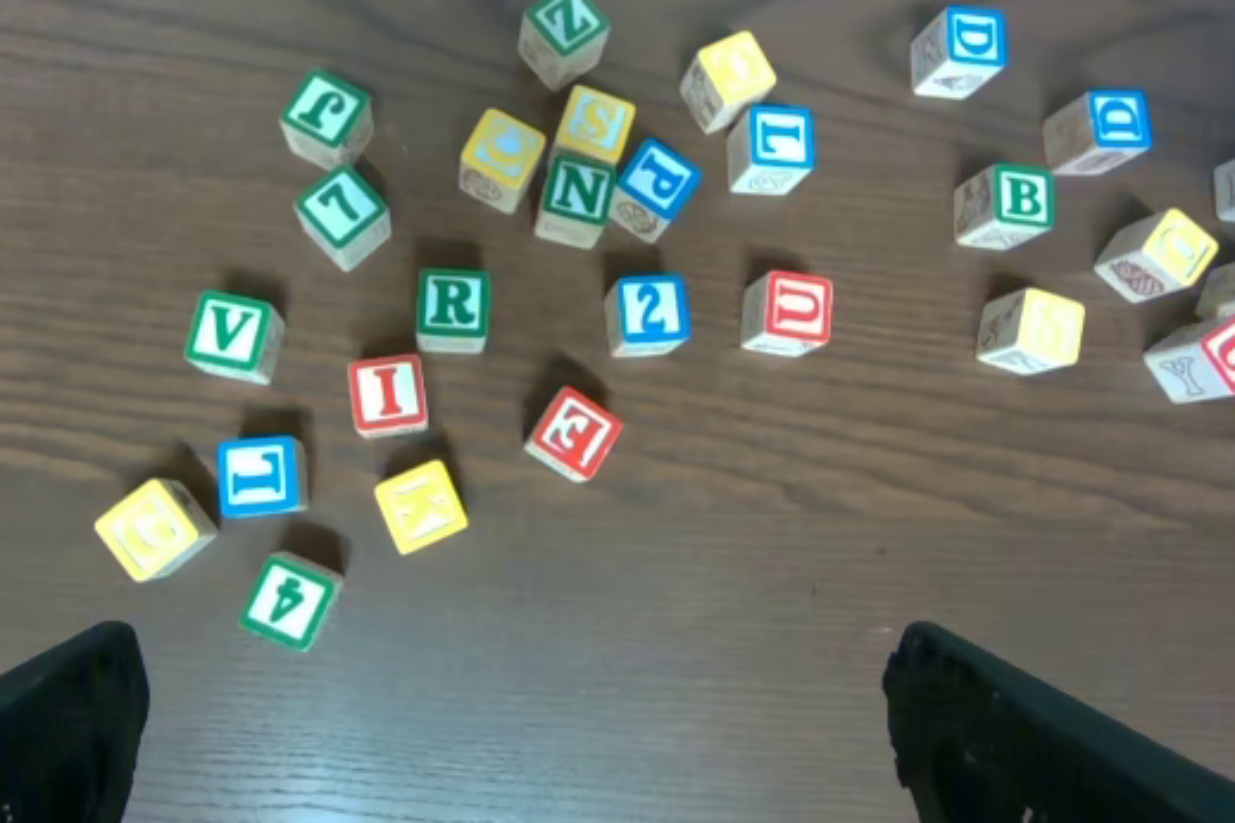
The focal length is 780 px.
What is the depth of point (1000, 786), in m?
0.07
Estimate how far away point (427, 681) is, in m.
0.33
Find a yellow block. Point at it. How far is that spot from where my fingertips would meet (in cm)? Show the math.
Where the fingertips would meet: at (502, 669), depth ≈ 9.5 cm
Yellow block: at (417, 493), depth ≈ 31.5 cm
Forward = object depth - fingertip depth = 31.5 - 9.5 = 22.0 cm
Right of the fingertips ≈ -3.7 cm
Down from the fingertips ≈ 0.6 cm
Distance = √(forward² + right² + down²) = √(22.0² + (-3.7)² + 0.6²) = 22.3 cm
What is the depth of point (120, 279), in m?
0.35
